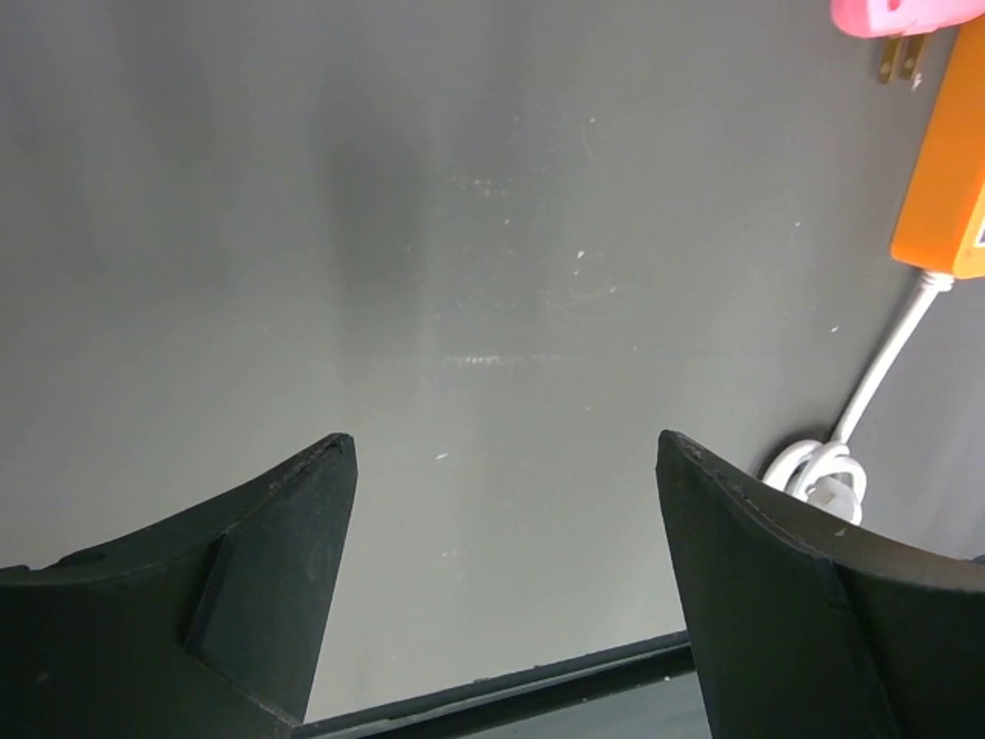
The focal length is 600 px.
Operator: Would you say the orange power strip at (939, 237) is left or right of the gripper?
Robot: To line up with the orange power strip at (939, 237), the gripper must shift right.
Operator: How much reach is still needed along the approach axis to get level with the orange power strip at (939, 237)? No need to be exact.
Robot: Along the tool axis, the orange power strip at (939, 237) sits beyond the tool tip by 0.13 meters.
